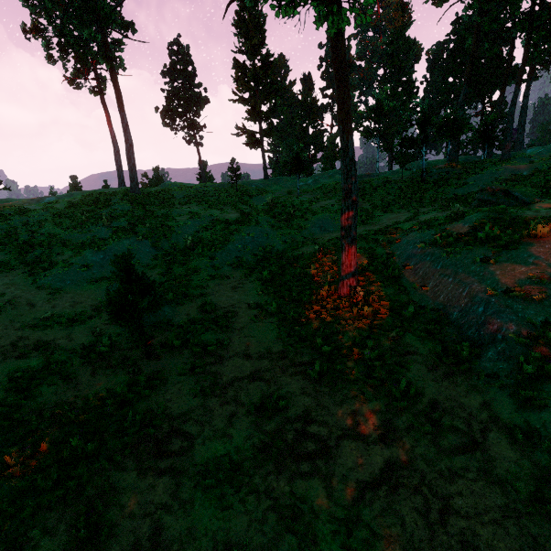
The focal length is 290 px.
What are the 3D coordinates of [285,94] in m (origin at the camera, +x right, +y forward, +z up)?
(2.01, 64.16, 39.04)

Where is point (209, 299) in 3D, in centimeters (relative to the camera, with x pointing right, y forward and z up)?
(-291, 1275, -107)

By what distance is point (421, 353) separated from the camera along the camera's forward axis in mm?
8607

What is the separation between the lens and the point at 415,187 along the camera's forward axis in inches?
1118

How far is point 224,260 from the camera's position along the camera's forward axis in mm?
17613

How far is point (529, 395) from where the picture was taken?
6457 millimetres

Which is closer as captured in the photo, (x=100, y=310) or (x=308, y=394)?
(x=308, y=394)

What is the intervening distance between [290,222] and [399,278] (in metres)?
10.6

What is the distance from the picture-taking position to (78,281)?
1526 centimetres

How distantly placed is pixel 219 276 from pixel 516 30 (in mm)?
42031

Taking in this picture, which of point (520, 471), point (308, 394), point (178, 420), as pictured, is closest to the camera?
point (520, 471)

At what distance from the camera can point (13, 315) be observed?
1198 cm

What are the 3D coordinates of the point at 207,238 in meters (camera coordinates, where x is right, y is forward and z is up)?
(-4.62, 19.74, 2.49)

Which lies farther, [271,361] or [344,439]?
[271,361]

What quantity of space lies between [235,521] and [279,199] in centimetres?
2464

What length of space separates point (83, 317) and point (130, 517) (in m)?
9.20

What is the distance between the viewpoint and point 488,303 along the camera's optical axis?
8.57 metres

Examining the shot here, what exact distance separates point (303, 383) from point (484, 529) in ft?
14.6

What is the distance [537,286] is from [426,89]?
7418 cm

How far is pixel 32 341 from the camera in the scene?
1031cm

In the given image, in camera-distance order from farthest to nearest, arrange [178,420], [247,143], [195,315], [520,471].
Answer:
[247,143] > [195,315] > [178,420] > [520,471]

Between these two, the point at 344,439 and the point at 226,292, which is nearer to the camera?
the point at 344,439

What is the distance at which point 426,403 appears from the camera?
7010 mm
